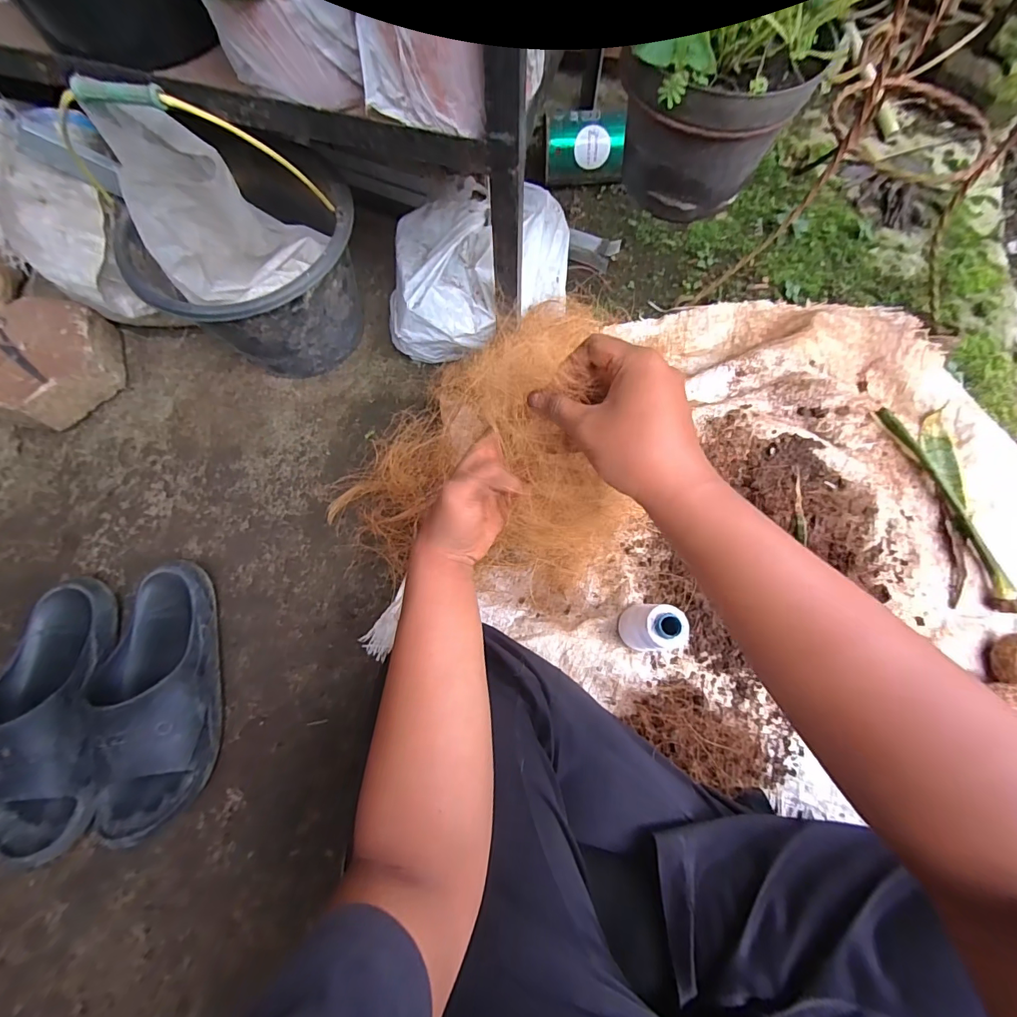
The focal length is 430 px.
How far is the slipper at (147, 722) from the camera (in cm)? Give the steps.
Edge pixels: (149, 572), (160, 826)
Actual span across the line of sight ~ 30.0 cm
Apparent span = sqrt((160 - 149)**2 + (826 - 572)**2) = 254 px
Depth = focal length * actual span / apparent span = 430 * 30.0 / 254 = 50.8 cm
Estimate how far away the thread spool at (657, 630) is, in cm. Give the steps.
Edge pixels: (616, 628), (689, 628)
Actual span across the line of sight ~ 8.4 cm
Apparent span = 689 - 616 = 73 px
Depth = focal length * actual span / apparent span = 430 * 8.4 / 73 = 49.5 cm
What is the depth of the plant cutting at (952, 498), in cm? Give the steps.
Edge pixels: (926, 414), (1006, 612)
Actual span across the line of sight ~ 29.2 cm
Apparent span = sqrt((1006 - 926)**2 + (612 - 414)**2) = 214 px
Depth = focal length * actual span / apparent span = 430 * 29.2 / 214 = 58.7 cm
